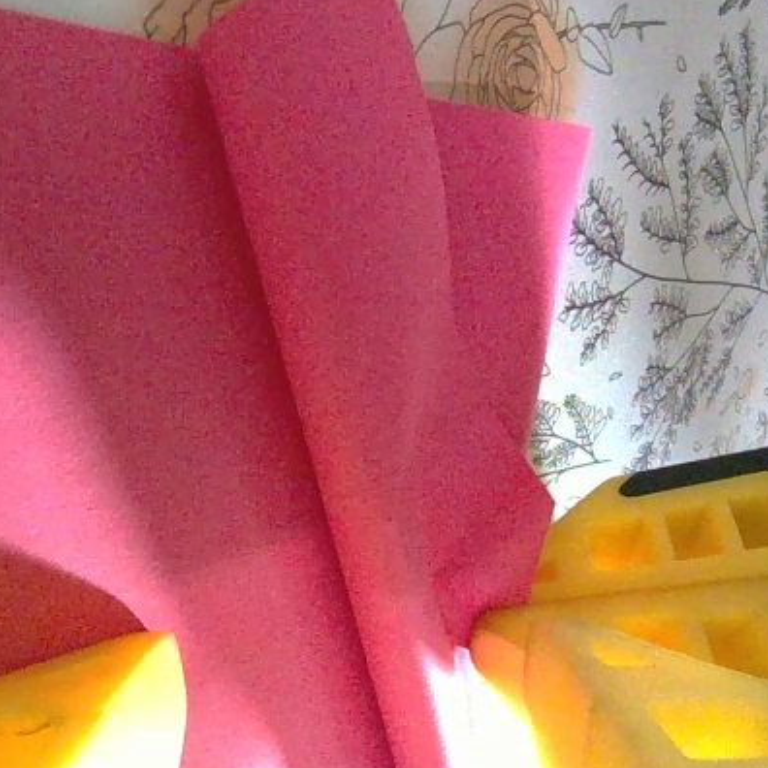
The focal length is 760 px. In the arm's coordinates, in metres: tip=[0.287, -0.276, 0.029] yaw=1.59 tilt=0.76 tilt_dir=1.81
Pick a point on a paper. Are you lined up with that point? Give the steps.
Paper: at (245, 363)
Where the gripper would land, going straight down: (284, 616)
Offset right in the picture ≈ -0.004 m
Offset up in the picture ≈ 0.036 m
Picture right, in the arm's axes = (cos(yaw), sin(yaw)) = (cos(1.59), sin(1.59)) = (-0.019, 1.000)
Picture up, in the arm's axes = (-sin(yaw), cos(yaw)) = (-1.000, -0.019)
Move = offset right × picture right + offset up × picture up = -0.004 × (-0.019, 1.000) + 0.036 × (-1.000, -0.019) = (-0.036, -0.005) m
Goal = tip + move = (0.287, -0.276) + (-0.036, -0.005) = (0.251, -0.281) m
Length of the move = √((-0.036)² + (-0.005)²) = 0.036 m
Lined up (within 0.02 m)? 0.036 ≥ 0.02, so no
